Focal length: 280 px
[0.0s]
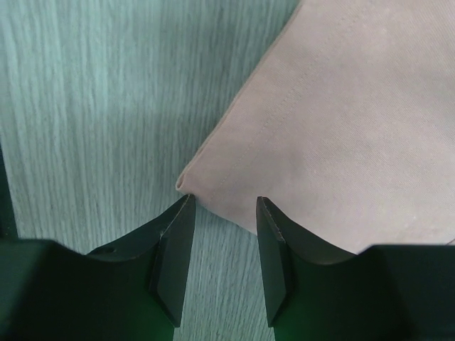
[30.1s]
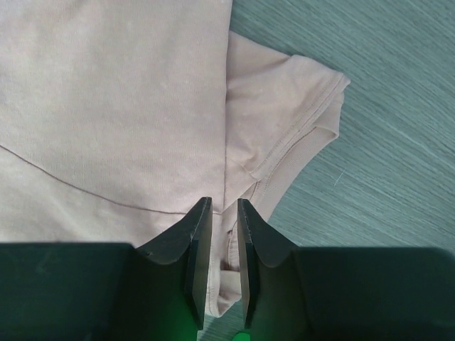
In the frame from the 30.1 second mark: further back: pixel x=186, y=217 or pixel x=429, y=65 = pixel x=429, y=65
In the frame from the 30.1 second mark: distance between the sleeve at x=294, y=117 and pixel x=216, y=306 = 18 cm
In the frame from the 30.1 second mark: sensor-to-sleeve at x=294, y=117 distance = 21 cm
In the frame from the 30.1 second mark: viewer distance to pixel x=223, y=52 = 19 cm
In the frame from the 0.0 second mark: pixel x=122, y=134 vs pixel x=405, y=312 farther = pixel x=122, y=134
